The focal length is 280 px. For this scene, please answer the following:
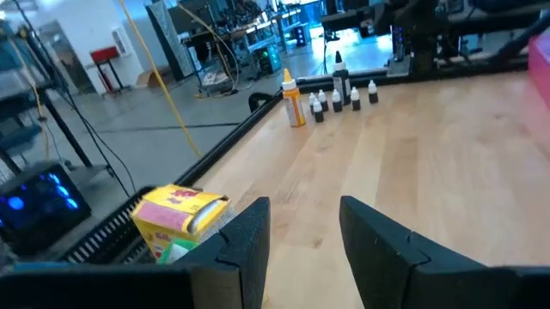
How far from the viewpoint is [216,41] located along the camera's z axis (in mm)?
4351

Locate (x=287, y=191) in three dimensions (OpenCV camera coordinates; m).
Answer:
(0.015, 0.049, 0.400)

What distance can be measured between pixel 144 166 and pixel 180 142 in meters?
0.501

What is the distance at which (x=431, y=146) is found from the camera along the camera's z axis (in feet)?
1.358

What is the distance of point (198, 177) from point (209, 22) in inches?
172.56

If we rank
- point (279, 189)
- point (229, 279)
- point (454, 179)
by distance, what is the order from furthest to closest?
point (279, 189)
point (454, 179)
point (229, 279)

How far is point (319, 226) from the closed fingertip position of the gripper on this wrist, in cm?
22.9

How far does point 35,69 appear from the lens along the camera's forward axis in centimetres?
202.4

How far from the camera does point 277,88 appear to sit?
3.955 m

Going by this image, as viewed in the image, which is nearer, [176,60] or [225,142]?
[225,142]

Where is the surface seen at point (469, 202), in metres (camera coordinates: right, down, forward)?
(0.211, 0.049, 0.302)

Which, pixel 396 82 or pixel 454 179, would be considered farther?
pixel 396 82

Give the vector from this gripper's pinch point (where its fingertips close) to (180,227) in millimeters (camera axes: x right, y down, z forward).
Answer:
(-74, 28, 75)

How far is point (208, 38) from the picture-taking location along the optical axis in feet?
14.335

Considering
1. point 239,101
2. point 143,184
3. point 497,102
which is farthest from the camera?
point 239,101

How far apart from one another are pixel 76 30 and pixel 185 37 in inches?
82.52

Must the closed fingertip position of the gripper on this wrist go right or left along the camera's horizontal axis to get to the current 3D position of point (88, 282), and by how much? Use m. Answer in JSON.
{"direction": "left", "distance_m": 0.035}

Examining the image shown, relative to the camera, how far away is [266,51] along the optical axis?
4778mm

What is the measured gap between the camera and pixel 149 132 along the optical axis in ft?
11.985

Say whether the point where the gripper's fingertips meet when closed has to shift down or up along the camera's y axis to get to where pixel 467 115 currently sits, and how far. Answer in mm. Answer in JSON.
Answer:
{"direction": "up", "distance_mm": 90}

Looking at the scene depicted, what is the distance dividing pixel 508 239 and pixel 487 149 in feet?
0.543

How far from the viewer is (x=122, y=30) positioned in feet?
17.302

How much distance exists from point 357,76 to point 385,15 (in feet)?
0.812

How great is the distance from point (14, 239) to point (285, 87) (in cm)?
222.3

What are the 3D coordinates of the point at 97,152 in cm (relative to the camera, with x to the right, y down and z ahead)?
(-208.1, -5.9, 319.6)

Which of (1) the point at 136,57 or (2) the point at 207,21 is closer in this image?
(2) the point at 207,21

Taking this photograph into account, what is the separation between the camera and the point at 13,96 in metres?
2.043
